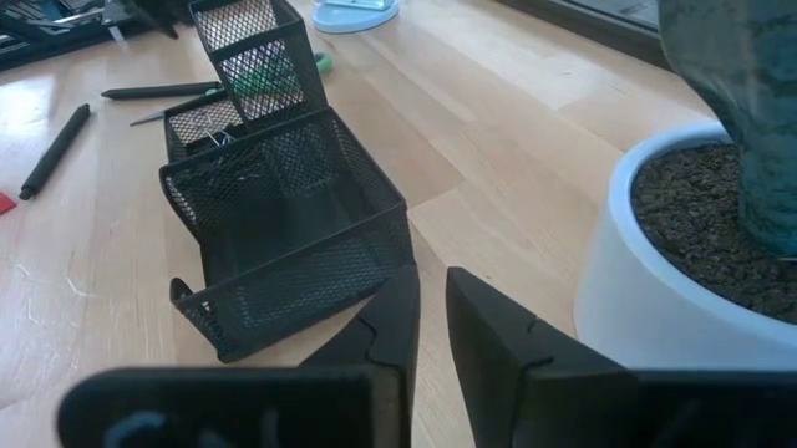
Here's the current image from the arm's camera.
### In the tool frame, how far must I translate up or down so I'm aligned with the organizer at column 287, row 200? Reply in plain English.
The up/down move of the end effector in its own frame that lines it up with the organizer at column 287, row 200 is 0.9 in down.

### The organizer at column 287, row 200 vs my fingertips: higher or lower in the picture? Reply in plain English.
In the picture, the organizer at column 287, row 200 appears higher than the fingertips.

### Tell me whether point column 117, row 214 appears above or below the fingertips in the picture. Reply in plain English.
Point column 117, row 214 appears above the fingertips in the picture.

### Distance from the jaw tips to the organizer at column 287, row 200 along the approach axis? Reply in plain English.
For the fingertips to be even with the organizer at column 287, row 200, the arm must advance 6.1 in.

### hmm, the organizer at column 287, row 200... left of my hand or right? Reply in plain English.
Relative to my fingers, the organizer at column 287, row 200 is on my left.

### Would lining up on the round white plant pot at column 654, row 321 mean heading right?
Yes.

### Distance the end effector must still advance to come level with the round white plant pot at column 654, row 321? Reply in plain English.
The axial distance from the jaws to the round white plant pot at column 654, row 321 is 0.4 in.

